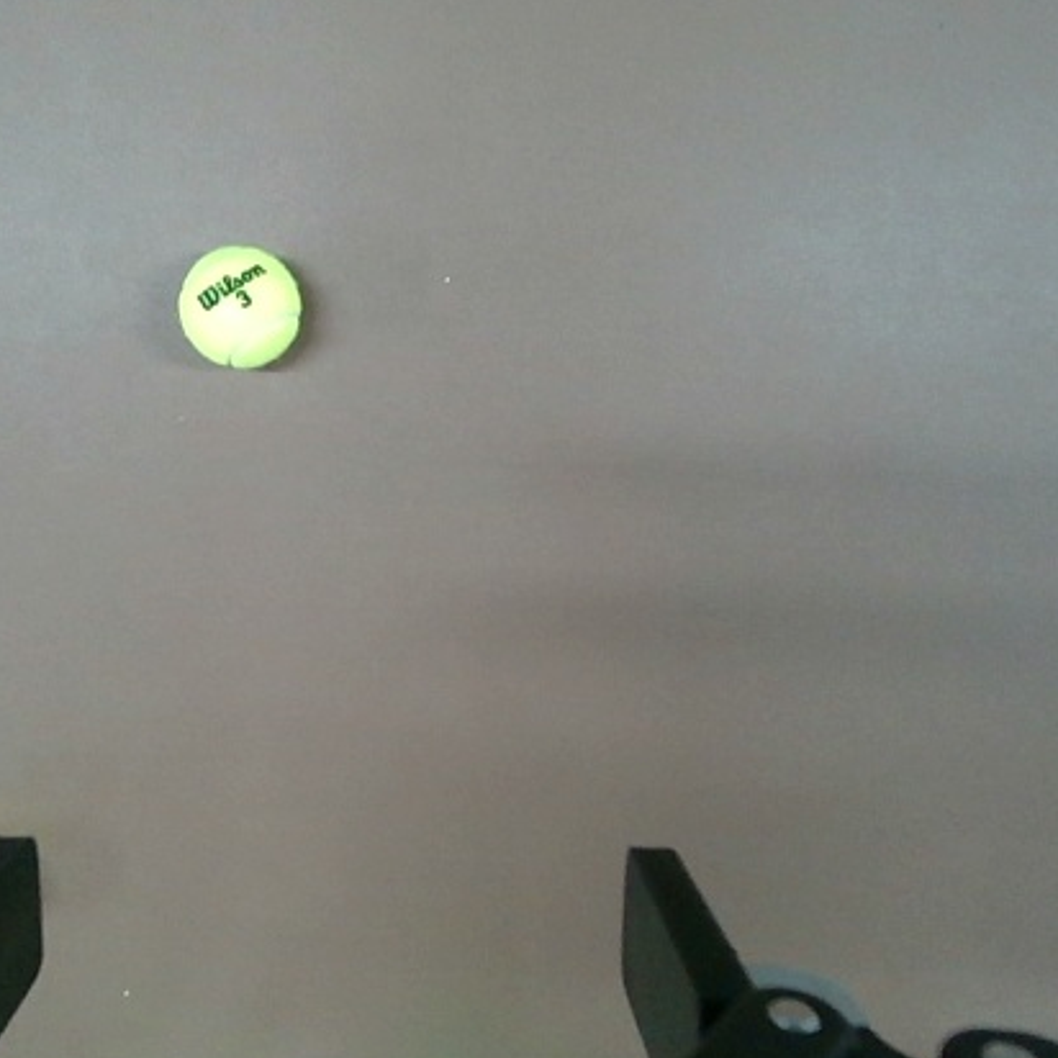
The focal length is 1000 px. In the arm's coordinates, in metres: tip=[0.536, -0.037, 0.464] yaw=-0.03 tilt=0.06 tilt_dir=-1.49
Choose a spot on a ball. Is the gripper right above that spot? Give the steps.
Ball: at (242, 299)
Spot straight below the gripper: (374, 513)
Error right in the image ≈ -0.069 m
Error up in the image ≈ 0.128 m
Image right, in the arm's axes = (cos(yaw), sin(yaw)) = (cos(-0.03), sin(-0.03)) = (1.000, -0.030)
Image up, in the arm's axes = (-sin(yaw), cos(yaw)) = (0.030, 1.000)
Move = error right × image right + error up × image up = -0.069 × (1.000, -0.030) + 0.128 × (0.030, 1.000) = (-0.065, 0.130) m
New position = tip + move = (0.536, -0.037) + (-0.065, 0.130) = (0.471, 0.093) m
Length of the move = √((-0.065)² + 0.130²) = 0.145 m
Lined up (within 0.02 m)? 0.145 ≥ 0.02, so no
